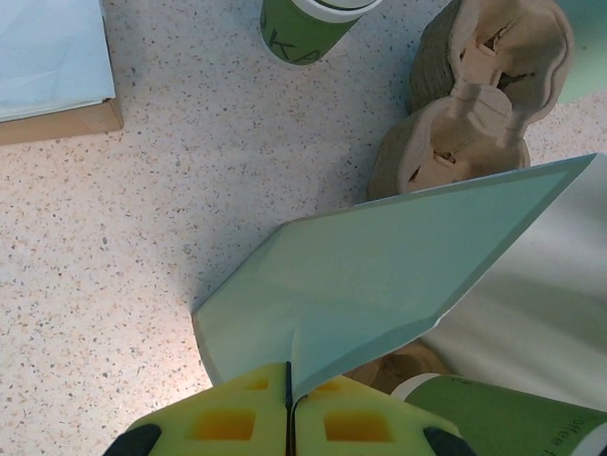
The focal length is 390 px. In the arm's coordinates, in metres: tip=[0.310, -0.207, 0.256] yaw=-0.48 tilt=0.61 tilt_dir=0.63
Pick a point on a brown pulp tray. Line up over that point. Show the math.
Brown pulp tray: at (477, 90)
Where the gripper would land: (207, 300)
Gap right in the picture ~ 0.188 m
Gap up in the picture ~ 0.159 m
Picture right, in the arm's axes = (cos(yaw), sin(yaw)) = (cos(-0.48), sin(-0.48)) = (0.887, -0.462)
Picture up, in the arm's axes = (-sin(yaw), cos(yaw)) = (0.462, 0.887)
Move = gap right * picture right + gap up * picture up = 0.188 * (0.887, -0.462) + 0.159 * (0.462, 0.887) = (0.240, 0.054) m
Goal = tip + move = (0.310, -0.207) + (0.240, 0.054) = (0.550, -0.153) m
Length of the move = sqrt(0.240**2 + 0.054**2) = 0.246 m
Lined up before the move (within 0.02 m)? 0.246 >= 0.02, so no
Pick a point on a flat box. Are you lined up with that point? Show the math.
Flat box: at (35, 70)
Where the gripper would land: (207, 300)
Gap right in the picture ~ -0.116 m
Gap up in the picture ~ 0.151 m
Picture right, in the arm's axes = (cos(yaw), sin(yaw)) = (cos(-0.48), sin(-0.48)) = (0.887, -0.462)
Picture up, in the arm's axes = (-sin(yaw), cos(yaw)) = (0.462, 0.887)
Move = gap right * picture right + gap up * picture up = -0.116 * (0.887, -0.462) + 0.151 * (0.462, 0.887) = (-0.033, 0.188) m
Goal = tip + move = (0.310, -0.207) + (-0.033, 0.188) = (0.277, -0.019) m
Length of the move = sqrt((-0.033)**2 + 0.188**2) = 0.191 m
Lined up (within 0.02 m)? 0.191 >= 0.02, so no
